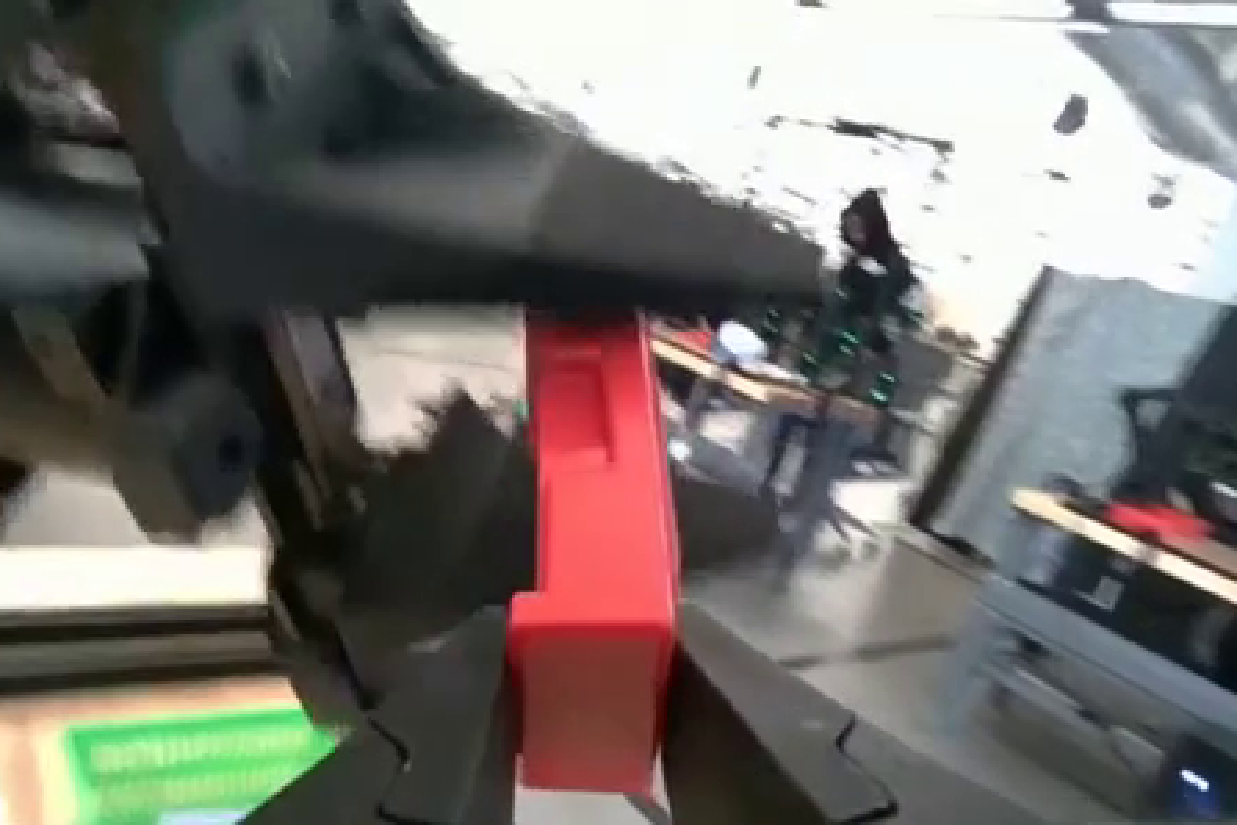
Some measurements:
Q: Measure the width of the held red block from the image.
A: Around 1.4 centimetres.
Q: How big is the held red block along its longest side?
A: Around 5.7 centimetres.
